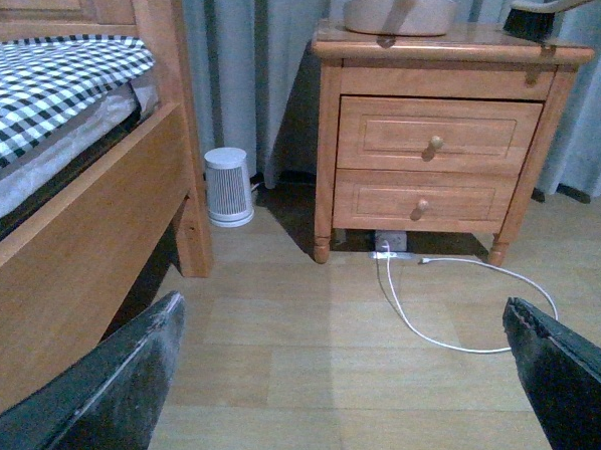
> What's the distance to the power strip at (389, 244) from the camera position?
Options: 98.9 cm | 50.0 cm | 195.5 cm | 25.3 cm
98.9 cm
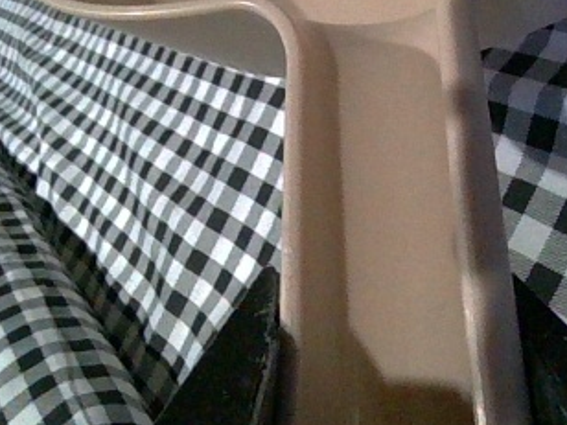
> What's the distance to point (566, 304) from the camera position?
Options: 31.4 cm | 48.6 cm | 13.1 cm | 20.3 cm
20.3 cm
